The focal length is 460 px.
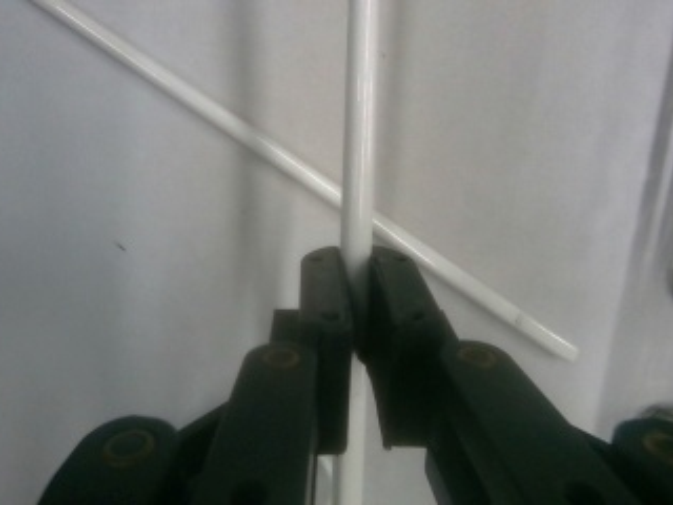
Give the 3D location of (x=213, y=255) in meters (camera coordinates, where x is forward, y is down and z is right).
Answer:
(0.139, 0.001, -0.038)

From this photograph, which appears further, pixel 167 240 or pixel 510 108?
pixel 510 108

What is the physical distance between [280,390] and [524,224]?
0.13 metres

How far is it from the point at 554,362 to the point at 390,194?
9.8 cm

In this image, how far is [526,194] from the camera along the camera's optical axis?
0.17m

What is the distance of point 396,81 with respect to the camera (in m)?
0.15

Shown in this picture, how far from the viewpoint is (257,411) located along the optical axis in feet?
0.19

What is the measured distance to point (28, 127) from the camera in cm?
11.9

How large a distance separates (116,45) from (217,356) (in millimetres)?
96

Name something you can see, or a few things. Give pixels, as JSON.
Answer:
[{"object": "white chopstick", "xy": [358, 127]}]

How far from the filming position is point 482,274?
16.8cm

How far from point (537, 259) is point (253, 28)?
12.7 centimetres

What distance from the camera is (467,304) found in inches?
6.62

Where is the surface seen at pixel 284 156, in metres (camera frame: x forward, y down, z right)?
(0.140, -0.029, -0.016)

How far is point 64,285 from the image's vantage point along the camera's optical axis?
128mm

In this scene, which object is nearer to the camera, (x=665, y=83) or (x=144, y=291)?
(x=144, y=291)

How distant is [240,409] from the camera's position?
58mm

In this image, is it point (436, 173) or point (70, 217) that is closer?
point (70, 217)
